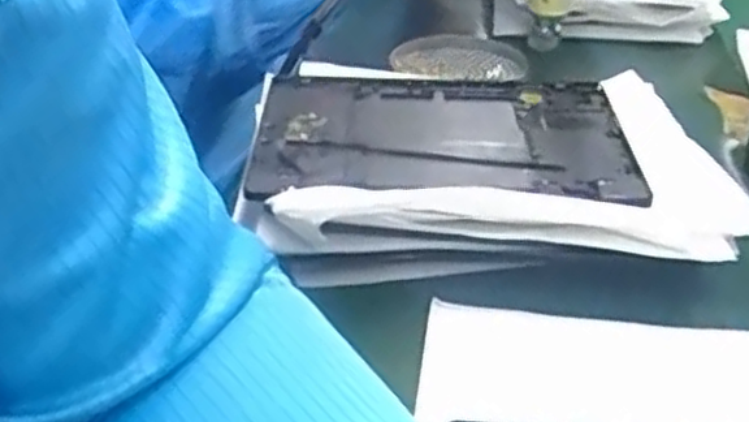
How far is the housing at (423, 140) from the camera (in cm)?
58.0
